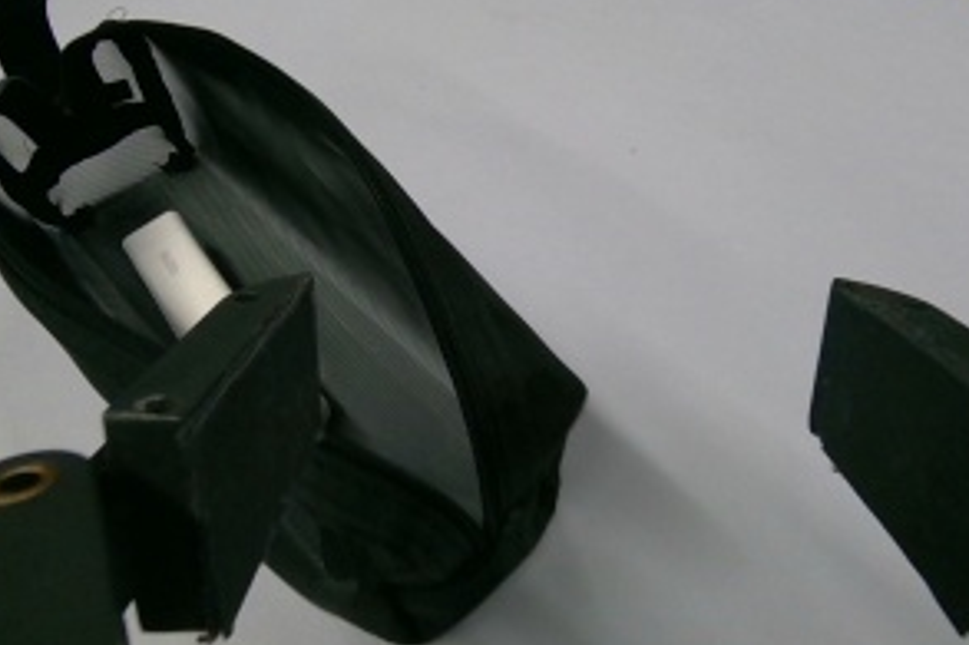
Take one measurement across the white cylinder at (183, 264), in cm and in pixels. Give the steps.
Actual size ≈ 2.1 cm
Endpoints: (149, 289), (203, 251)
Apparent size = sqrt((203 - 149)^2 + (289 - 251)^2) = 66 px
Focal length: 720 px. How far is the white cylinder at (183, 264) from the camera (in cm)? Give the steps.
Distance from the camera = focal length * actual size / apparent size = 720 * 2.1 / 66 = 22.9 cm
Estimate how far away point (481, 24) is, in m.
0.32
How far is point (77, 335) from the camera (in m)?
0.17
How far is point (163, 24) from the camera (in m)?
0.20
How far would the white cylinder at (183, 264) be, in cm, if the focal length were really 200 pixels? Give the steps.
Distance from the camera = focal length * actual size / apparent size = 200 * 2.1 / 66 = 6.4 cm
